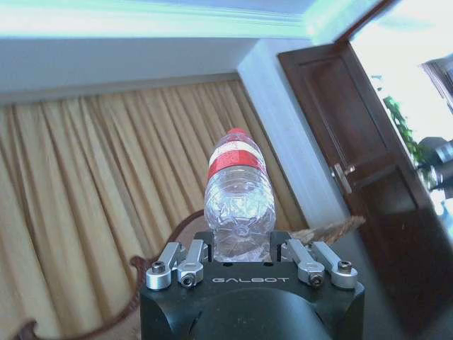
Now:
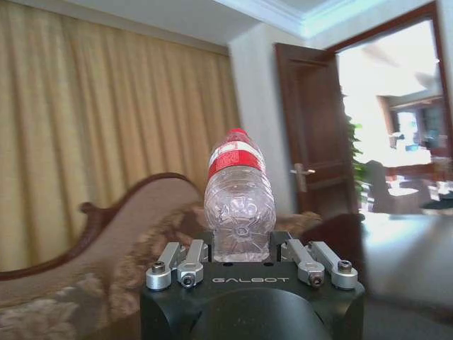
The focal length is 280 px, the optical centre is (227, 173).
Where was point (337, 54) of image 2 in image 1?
[350, 40]
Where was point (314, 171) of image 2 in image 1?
[354, 169]
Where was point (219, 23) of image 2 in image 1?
[219, 54]
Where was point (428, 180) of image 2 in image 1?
out of view
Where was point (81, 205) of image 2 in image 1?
[130, 260]
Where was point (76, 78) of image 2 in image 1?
[108, 145]
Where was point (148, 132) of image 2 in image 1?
[182, 174]
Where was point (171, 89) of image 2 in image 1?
[195, 127]
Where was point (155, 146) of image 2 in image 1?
[192, 185]
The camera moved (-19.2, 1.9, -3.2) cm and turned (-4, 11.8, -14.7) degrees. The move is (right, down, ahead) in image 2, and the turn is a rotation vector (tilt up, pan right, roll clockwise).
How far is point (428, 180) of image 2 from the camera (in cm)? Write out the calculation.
In image 1: out of view, so can't triangulate
Depth ≈ 241.5 cm
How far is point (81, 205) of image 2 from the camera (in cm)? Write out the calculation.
In image 1: (130, 260)
Lens distortion: small
With the camera's turn undone = (130, 260) rotated by (4, -11.8, 14.7) degrees = (43, 210)
Shift in x = 43 - 81 = -38 px
Pixels from centre = 43 - 227 = -184 px
Depth = (focal length × move right - pixels from centre × move ahead) / shift = (280 × (-19.2) - (-184) × (-3.2)) / (-38) = (-5376 - 588.8) / (-38) = -5964.8 / (-38) = 157.0 cm
